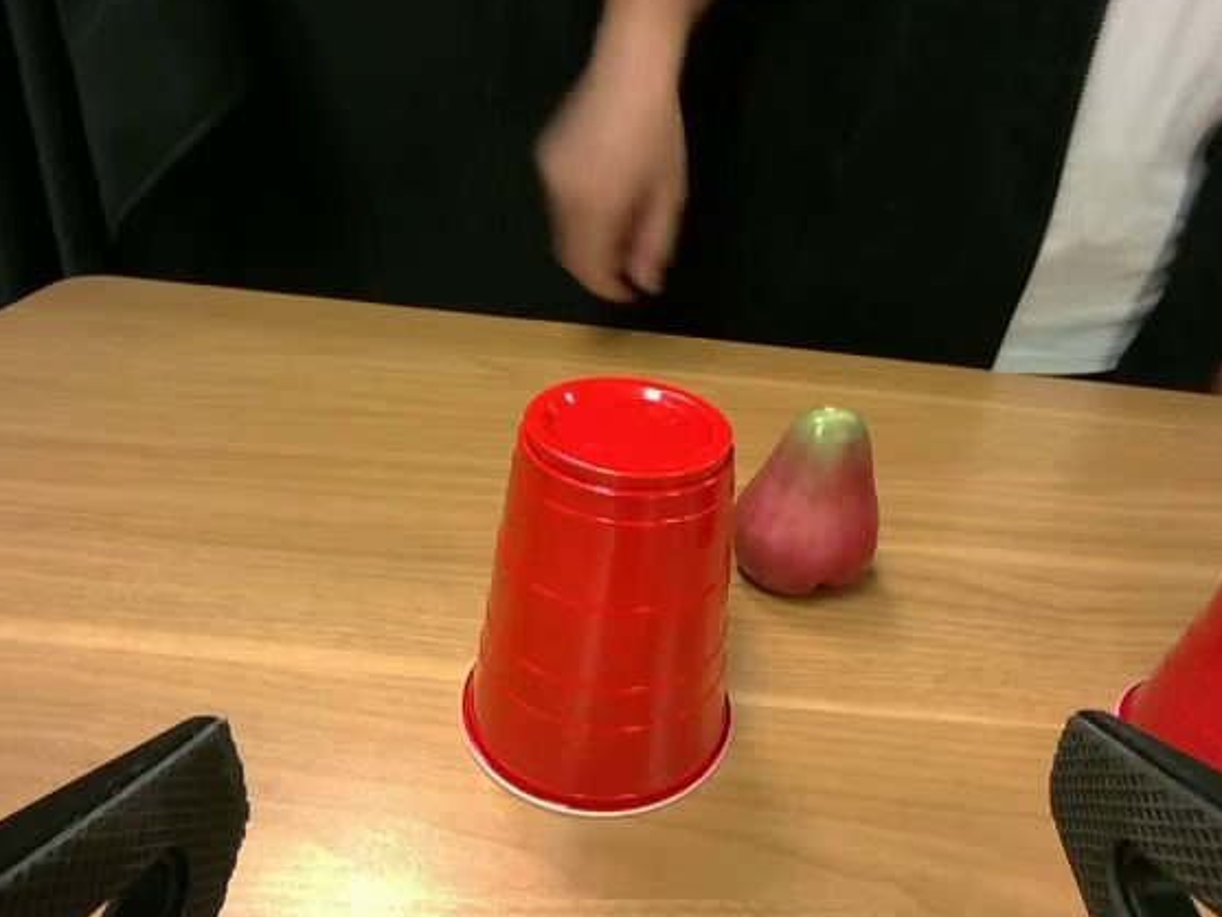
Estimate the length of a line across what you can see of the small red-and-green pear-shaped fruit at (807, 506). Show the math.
Physical size ≈ 7.6 cm
Edge pixels: (807, 411), (807, 593)
Size in the image = 593 - 411 = 182 px
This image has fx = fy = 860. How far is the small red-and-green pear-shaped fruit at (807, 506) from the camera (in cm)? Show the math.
Depth = focal length × physical size / size in the image = 860 × 7.6 / 182 = 35.9 cm
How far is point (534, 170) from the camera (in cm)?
64.0
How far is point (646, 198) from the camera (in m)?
0.510
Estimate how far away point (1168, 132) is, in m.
0.576
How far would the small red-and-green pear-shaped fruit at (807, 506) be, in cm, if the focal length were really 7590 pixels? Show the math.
Depth = focal length × physical size / size in the image = 7590 × 7.6 / 182 = 316.9 cm
